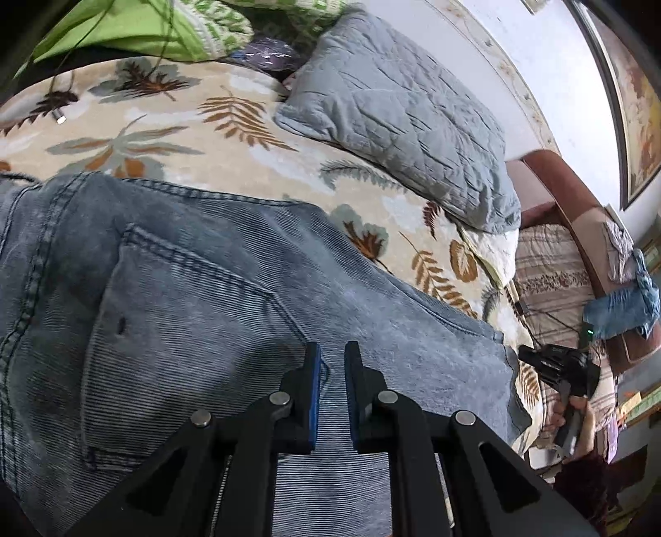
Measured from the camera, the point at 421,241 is 39.8 centimetres away.
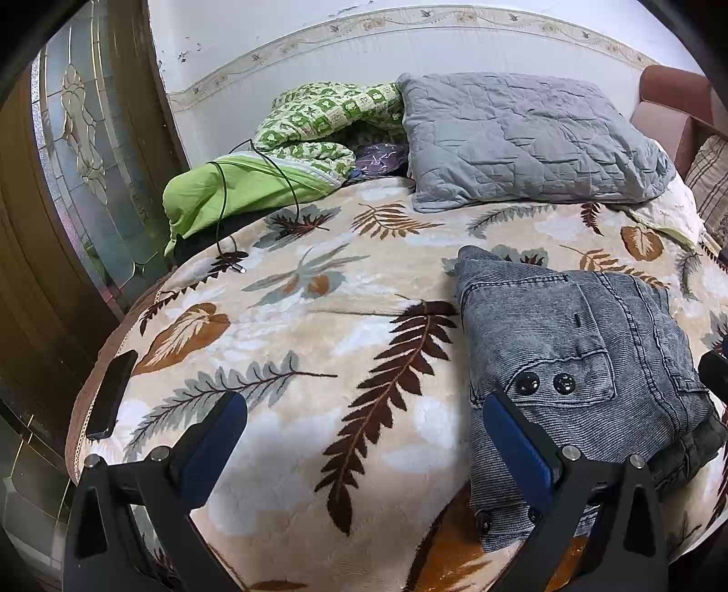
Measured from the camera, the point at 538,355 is 14.7 centimetres away.
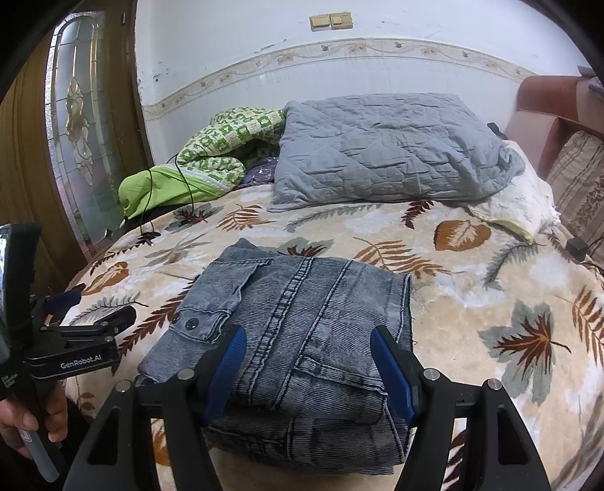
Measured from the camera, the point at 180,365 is 16.0 centimetres away.
